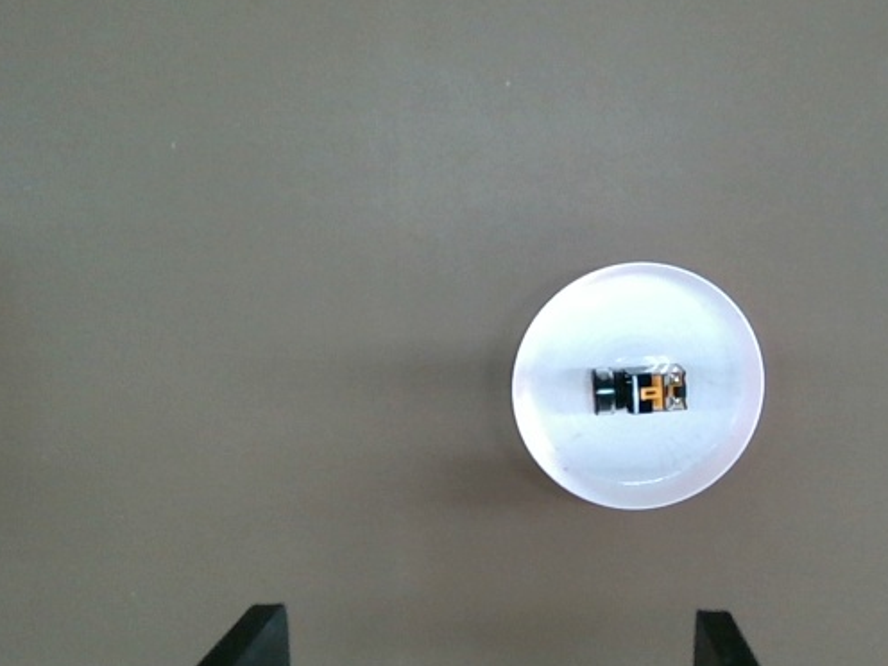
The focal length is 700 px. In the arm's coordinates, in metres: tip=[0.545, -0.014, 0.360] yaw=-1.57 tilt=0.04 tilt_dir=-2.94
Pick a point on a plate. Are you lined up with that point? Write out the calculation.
Plate: at (632, 314)
Going straight down, the gripper lands at: (519, 380)
Error right in the picture ≈ 0.085 m
Error up in the picture ≈ 0.047 m
Picture right, in the arm's axes = (cos(yaw), sin(yaw)) = (cos(-1.57), sin(-1.57)) = (0.001, -1.000)
Picture up, in the arm's axes = (-sin(yaw), cos(yaw)) = (1.000, 0.001)
Move = error right × picture right + error up × picture up = 0.085 × (0.001, -1.000) + 0.047 × (1.000, 0.001) = (0.047, -0.085) m
New position = tip + move = (0.545, -0.014) + (0.047, -0.085) = (0.592, -0.099) m
Length of the move = √(0.047² + (-0.085)²) = 0.097 m
Lined up (within 0.02 m)? 0.097 ≥ 0.02, so no
